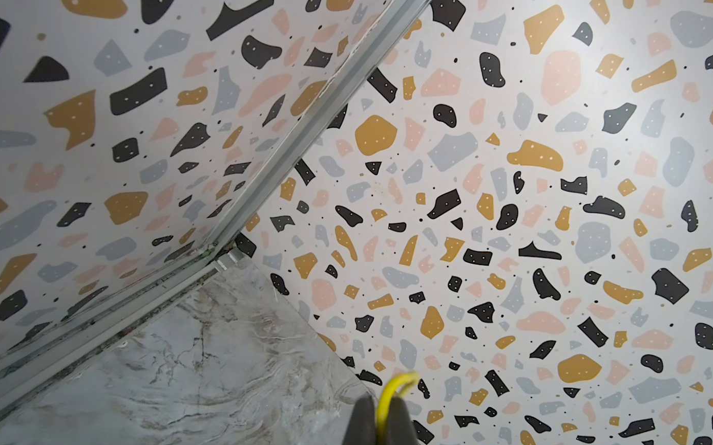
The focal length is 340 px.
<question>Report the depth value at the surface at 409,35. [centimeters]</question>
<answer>~48.0 centimeters.</answer>
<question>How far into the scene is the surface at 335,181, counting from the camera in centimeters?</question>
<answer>~58.0 centimeters.</answer>
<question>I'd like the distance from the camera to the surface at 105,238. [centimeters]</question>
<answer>~38.7 centimeters.</answer>
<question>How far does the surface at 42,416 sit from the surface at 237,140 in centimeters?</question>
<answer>~32.1 centimeters.</answer>
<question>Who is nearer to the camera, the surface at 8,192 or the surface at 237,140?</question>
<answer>The surface at 8,192.</answer>
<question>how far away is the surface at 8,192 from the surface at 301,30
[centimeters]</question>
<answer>~26.4 centimeters.</answer>
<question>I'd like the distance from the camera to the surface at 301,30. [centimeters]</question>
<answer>~36.0 centimeters.</answer>
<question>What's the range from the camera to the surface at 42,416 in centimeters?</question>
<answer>~35.7 centimeters.</answer>
